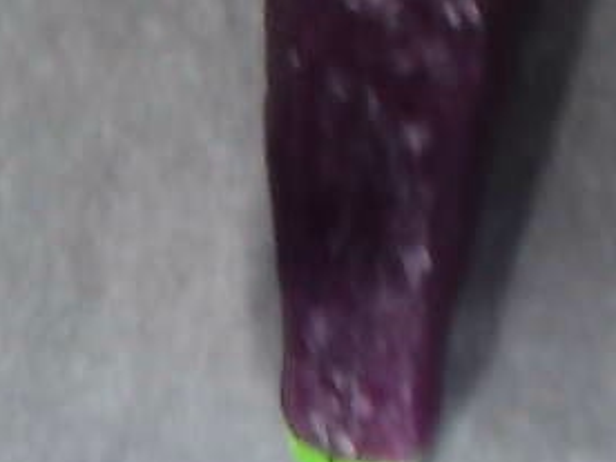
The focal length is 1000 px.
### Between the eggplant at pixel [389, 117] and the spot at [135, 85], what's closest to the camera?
The nearer one is the eggplant at pixel [389, 117].

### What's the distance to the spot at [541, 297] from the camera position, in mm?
Estimated at 173 mm.

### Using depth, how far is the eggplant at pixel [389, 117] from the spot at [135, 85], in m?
Close to 0.062 m.

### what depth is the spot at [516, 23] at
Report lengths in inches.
Roughly 6.7 in from the viewpoint.

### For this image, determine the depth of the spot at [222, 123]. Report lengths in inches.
Depth: 7.3 in.

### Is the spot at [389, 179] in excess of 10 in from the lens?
No

